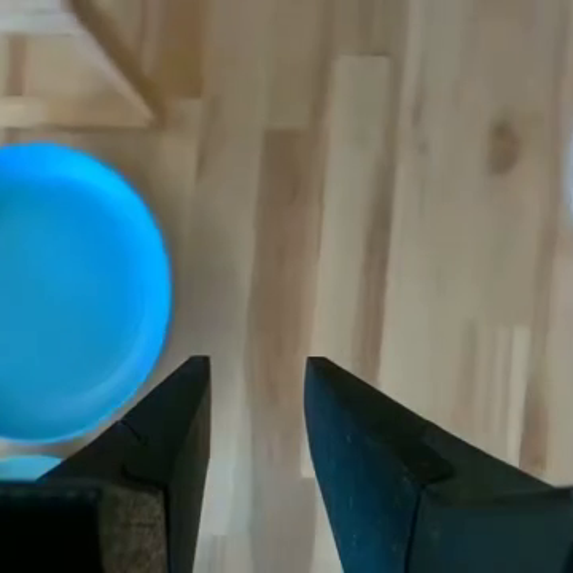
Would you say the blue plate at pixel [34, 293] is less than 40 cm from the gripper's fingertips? yes
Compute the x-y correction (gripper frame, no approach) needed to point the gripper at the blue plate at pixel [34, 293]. left: 14.2 cm / down: 7.3 cm
